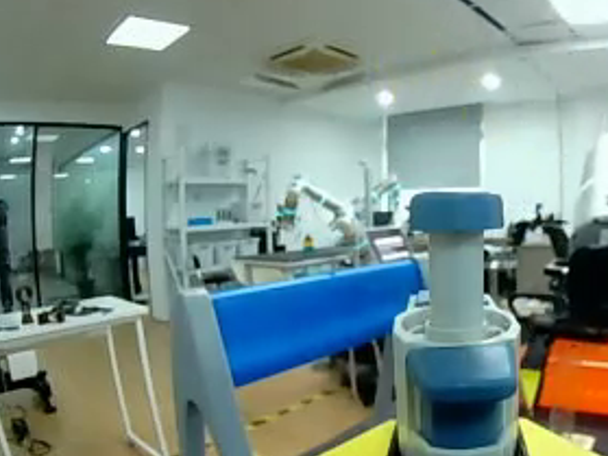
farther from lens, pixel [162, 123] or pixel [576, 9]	Pixel [162, 123]
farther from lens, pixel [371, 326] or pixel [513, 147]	Pixel [513, 147]
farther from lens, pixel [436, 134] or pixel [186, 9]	Pixel [436, 134]
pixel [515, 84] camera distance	4.6 m
